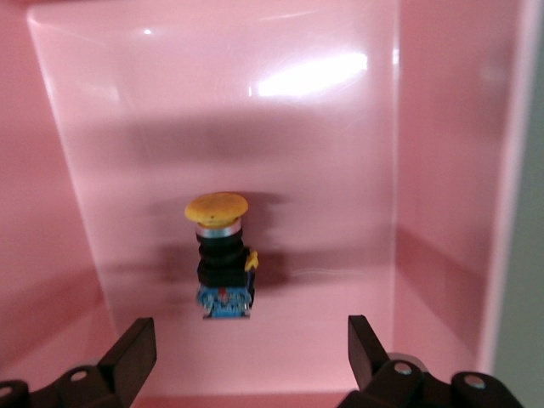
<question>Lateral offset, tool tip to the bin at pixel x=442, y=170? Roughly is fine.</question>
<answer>Right 4 in.</answer>
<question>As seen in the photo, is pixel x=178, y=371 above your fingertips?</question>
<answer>No.</answer>
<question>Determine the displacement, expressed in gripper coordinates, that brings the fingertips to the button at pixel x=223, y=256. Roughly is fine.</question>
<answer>Left 1 in; up 1 in; forward 2 in.</answer>
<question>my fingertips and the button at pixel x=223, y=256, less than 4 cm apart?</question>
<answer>No.</answer>
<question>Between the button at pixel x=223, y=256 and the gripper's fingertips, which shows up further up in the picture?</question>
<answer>The button at pixel x=223, y=256.</answer>
